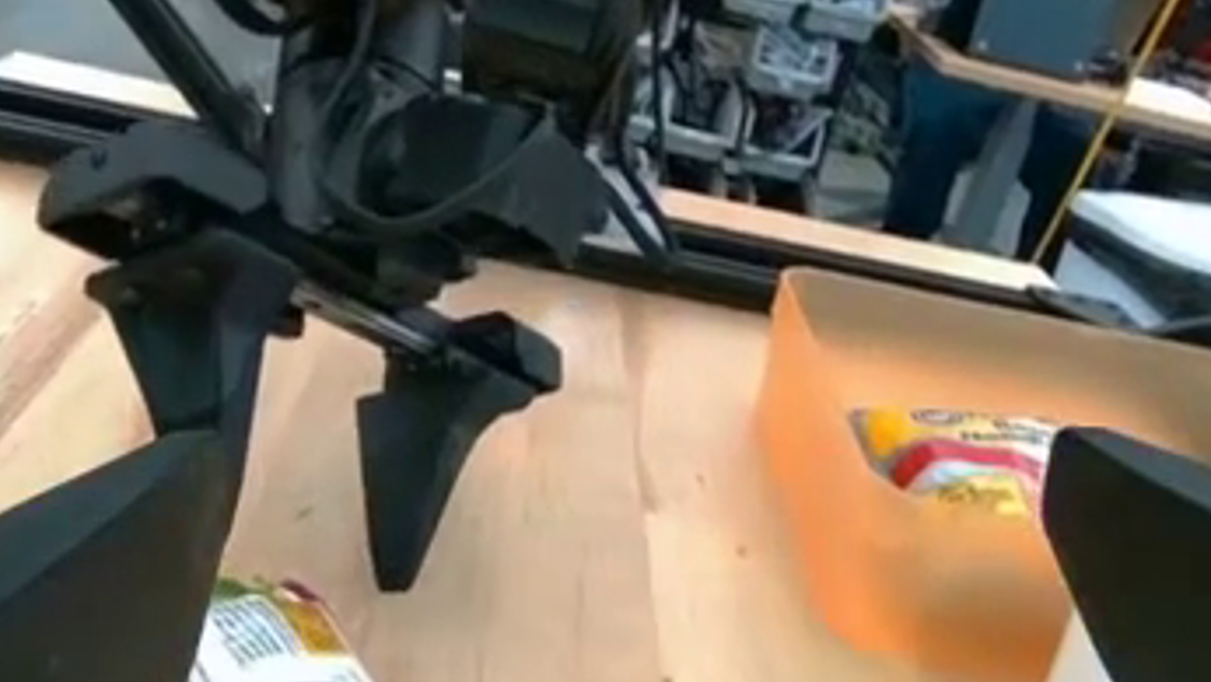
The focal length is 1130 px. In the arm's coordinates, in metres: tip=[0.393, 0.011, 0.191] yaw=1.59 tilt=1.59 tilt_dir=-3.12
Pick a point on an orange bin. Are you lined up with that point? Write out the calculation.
Orange bin: pixel (932, 585)
Spot straight below the gripper: below the picture
Error right in the picture: about 0.156 m
Error up in the picture: about 0.223 m
Picture right, in the arm's axes = (cos(yaw), sin(yaw)) = (cos(1.59), sin(1.59)) = (-0.019, 1.000)
Picture up, in the arm's axes = (-sin(yaw), cos(yaw)) = (-1.000, -0.019)
Move = error right * picture right + error up * picture up = 0.156 * (-0.019, 1.000) + 0.223 * (-1.000, -0.019) = (-0.226, 0.152) m
Target = tip + move = (0.393, 0.011) + (-0.226, 0.152) = (0.167, 0.163) m
Distance to move = sqrt((-0.226)^2 + 0.152^2) = 0.272 m
Lined up (within 0.02 m)? 0.272 >= 0.02, so no
